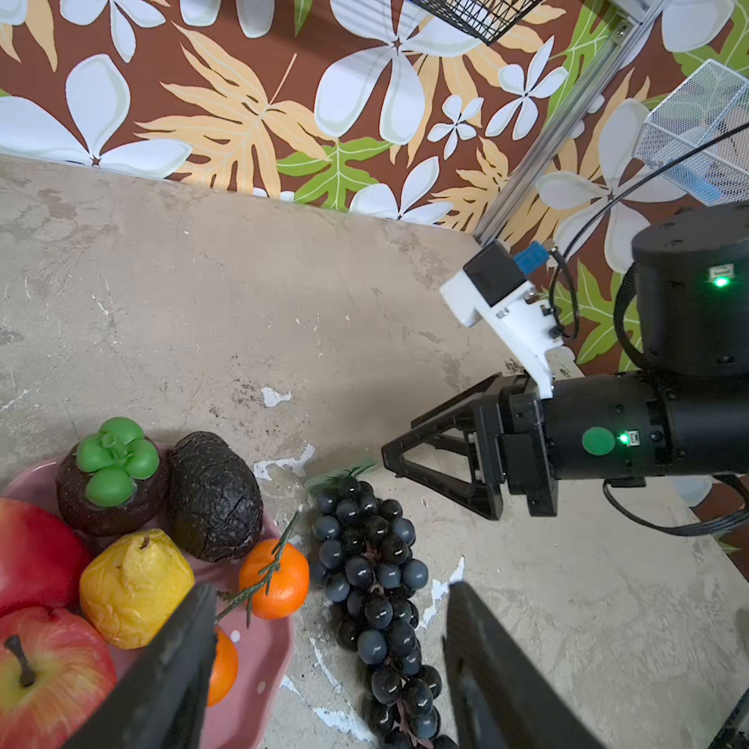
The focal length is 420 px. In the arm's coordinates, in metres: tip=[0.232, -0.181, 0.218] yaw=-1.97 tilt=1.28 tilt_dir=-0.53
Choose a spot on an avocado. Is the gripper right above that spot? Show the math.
Avocado: pixel (215, 503)
Spot straight below the gripper: (179, 730)
Error right in the image: about -0.012 m, after correcting for the viewing angle (in raw pixels, the point is right of the landing spot)
Error up in the image: about 0.091 m
Image right, in the arm's axes = (cos(yaw), sin(yaw)) = (cos(-1.97), sin(-1.97)) = (-0.389, -0.921)
Image up, in the arm's axes = (-sin(yaw), cos(yaw)) = (0.921, -0.389)
Move = error right * image right + error up * image up = -0.012 * (-0.389, -0.921) + 0.091 * (0.921, -0.389) = (0.088, -0.024) m
Goal = tip + move = (0.232, -0.181) + (0.088, -0.024) = (0.320, -0.205) m
Distance to move = sqrt(0.088^2 + (-0.024)^2) = 0.091 m
Lined up (within 0.02 m)? 0.091 >= 0.02, so no
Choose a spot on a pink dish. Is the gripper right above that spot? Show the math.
Pink dish: pixel (236, 719)
Spot straight below the gripper: (179, 730)
Error right in the image: about 0.029 m
Error up in the image: about 0.005 m
Image right, in the arm's axes = (cos(yaw), sin(yaw)) = (cos(-1.97), sin(-1.97)) = (-0.389, -0.921)
Image up, in the arm's axes = (-sin(yaw), cos(yaw)) = (0.921, -0.389)
Move = error right * image right + error up * image up = 0.029 * (-0.389, -0.921) + 0.005 * (0.921, -0.389) = (-0.007, -0.029) m
Goal = tip + move = (0.232, -0.181) + (-0.007, -0.029) = (0.225, -0.210) m
Distance to move = sqrt((-0.007)^2 + (-0.029)^2) = 0.030 m
Lined up (within 0.02 m)? 0.030 >= 0.02, so no
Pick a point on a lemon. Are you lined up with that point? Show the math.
Lemon: pixel (136, 581)
Spot straight below the gripper: (179, 730)
Error right in the image: about -0.043 m
Error up in the image: about 0.047 m
Image right, in the arm's axes = (cos(yaw), sin(yaw)) = (cos(-1.97), sin(-1.97)) = (-0.389, -0.921)
Image up, in the arm's axes = (-sin(yaw), cos(yaw)) = (0.921, -0.389)
Move = error right * image right + error up * image up = -0.043 * (-0.389, -0.921) + 0.047 * (0.921, -0.389) = (0.060, 0.021) m
Goal = tip + move = (0.232, -0.181) + (0.060, 0.021) = (0.292, -0.160) m
Distance to move = sqrt(0.060^2 + 0.021^2) = 0.064 m
Lined up (within 0.02 m)? 0.064 >= 0.02, so no
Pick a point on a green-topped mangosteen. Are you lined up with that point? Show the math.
Green-topped mangosteen: pixel (111, 482)
Spot straight below the gripper: (179, 730)
Error right in the image: about -0.069 m
Error up in the image: about 0.090 m
Image right, in the arm's axes = (cos(yaw), sin(yaw)) = (cos(-1.97), sin(-1.97)) = (-0.389, -0.921)
Image up, in the arm's axes = (-sin(yaw), cos(yaw)) = (0.921, -0.389)
Move = error right * image right + error up * image up = -0.069 * (-0.389, -0.921) + 0.090 * (0.921, -0.389) = (0.110, 0.029) m
Goal = tip + move = (0.232, -0.181) + (0.110, 0.029) = (0.342, -0.152) m
Distance to move = sqrt(0.110^2 + 0.029^2) = 0.114 m
Lined up (within 0.02 m)? 0.114 >= 0.02, so no
